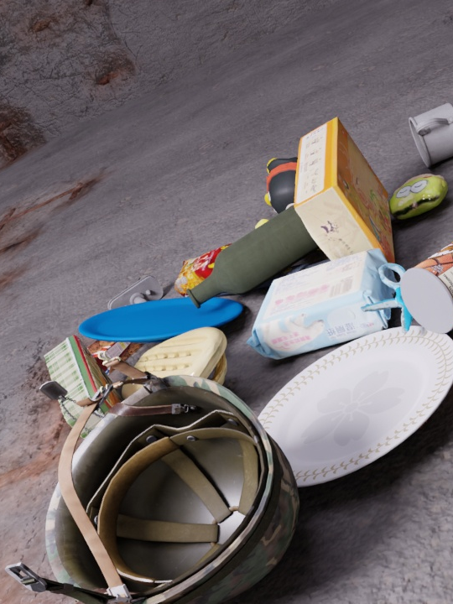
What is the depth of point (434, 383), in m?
0.795
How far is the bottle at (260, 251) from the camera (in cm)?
108.1
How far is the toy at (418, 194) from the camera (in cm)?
111.7
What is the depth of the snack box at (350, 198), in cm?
102.4
